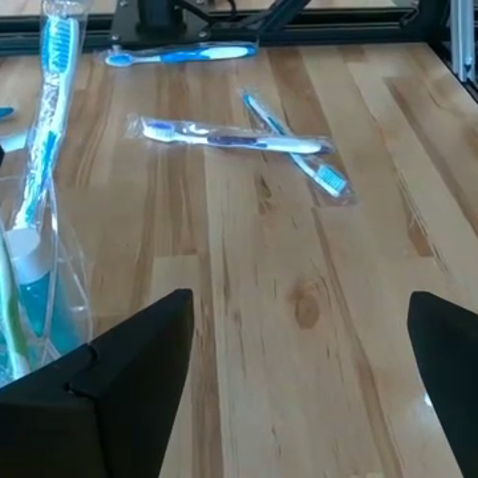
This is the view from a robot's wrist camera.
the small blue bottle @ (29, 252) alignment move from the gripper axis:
left: 0.126 m, down: 0.022 m
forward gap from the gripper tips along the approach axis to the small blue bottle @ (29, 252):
0.101 m
